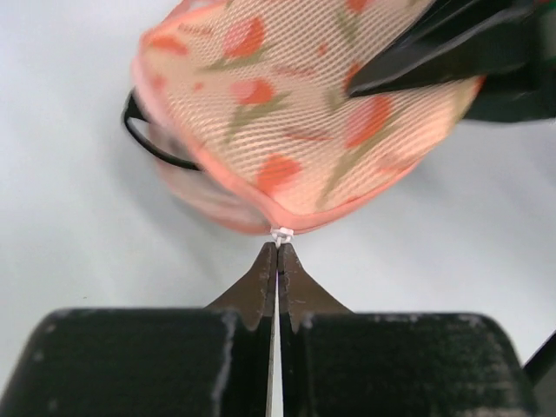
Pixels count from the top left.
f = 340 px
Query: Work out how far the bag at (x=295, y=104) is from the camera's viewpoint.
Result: 0.147m.
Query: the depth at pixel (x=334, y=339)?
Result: 0.032m.
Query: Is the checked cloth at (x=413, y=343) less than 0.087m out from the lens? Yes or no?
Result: I can't tell, because I don't see any checked cloth.
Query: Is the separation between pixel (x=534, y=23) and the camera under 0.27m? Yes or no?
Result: Yes.
